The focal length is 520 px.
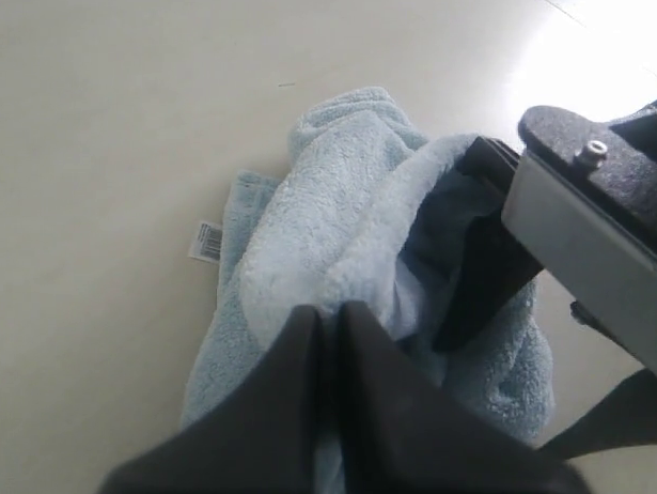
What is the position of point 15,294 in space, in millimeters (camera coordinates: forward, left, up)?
(285, 167, -25)

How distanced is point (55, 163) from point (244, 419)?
32.5cm

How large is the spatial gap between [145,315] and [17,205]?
0.105 meters

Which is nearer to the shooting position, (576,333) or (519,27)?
(576,333)

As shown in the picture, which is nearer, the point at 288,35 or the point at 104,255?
the point at 104,255

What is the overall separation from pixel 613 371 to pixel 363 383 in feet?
1.162

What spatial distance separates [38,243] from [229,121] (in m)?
0.164

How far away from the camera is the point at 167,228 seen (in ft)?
1.096

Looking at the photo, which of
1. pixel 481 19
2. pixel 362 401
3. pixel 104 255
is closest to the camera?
pixel 362 401

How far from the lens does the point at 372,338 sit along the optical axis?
0.320ft

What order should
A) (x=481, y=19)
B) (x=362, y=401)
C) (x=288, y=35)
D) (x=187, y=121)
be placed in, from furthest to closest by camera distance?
1. (x=481, y=19)
2. (x=288, y=35)
3. (x=187, y=121)
4. (x=362, y=401)

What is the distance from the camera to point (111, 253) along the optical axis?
31.4 centimetres

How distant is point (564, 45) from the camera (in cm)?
62.7

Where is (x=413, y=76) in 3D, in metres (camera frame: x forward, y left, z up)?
(0.505, -0.083, 0.165)

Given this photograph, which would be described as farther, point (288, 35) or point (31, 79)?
point (288, 35)

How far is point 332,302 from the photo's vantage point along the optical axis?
0.426 ft

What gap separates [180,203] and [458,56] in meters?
0.355

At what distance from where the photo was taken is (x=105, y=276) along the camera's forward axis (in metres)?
0.305

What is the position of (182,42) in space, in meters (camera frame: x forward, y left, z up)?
(0.444, 0.124, 0.174)

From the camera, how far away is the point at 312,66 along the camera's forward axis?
18.61 inches

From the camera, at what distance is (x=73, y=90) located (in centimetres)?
38.0

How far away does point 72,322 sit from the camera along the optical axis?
0.934 feet

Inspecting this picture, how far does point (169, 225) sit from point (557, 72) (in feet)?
1.545
